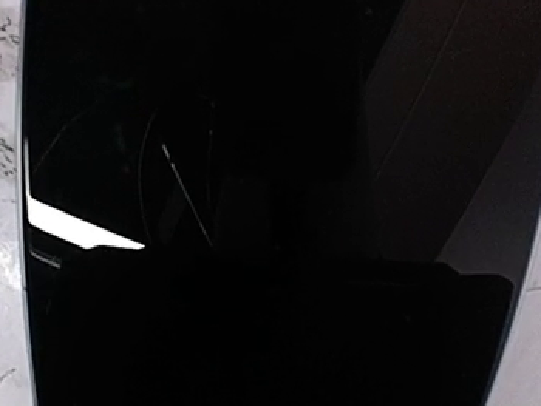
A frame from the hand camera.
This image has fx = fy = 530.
- Give the depth of pixel column 156, row 116 relative to the camera.
- 0.07 metres
- How far is pixel column 374, row 110 from where the picture was taken?
- 0.07 metres
- Determine whether pixel column 138, row 98 is located at a distance greater than 0.03 metres from the camera. Answer yes or no.
- yes
